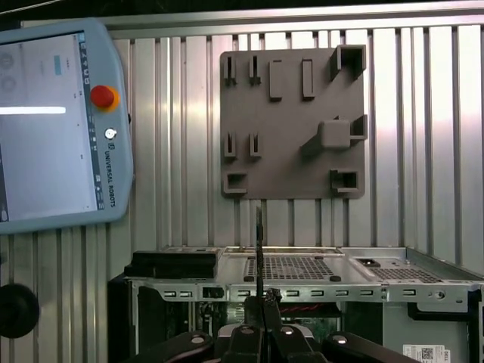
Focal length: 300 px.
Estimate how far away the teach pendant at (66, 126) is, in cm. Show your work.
Actual span ≈ 29.4 cm
Edge pixels: (66, 21), (66, 225)
Span in the image = 225 − 21 = 204 px
Distance from the camera = focal length × actual span ÷ span in the image = 300 × 29.4 ÷ 204 = 43.2 cm
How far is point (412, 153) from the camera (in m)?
0.43
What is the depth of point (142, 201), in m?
0.45
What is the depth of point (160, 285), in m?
0.28
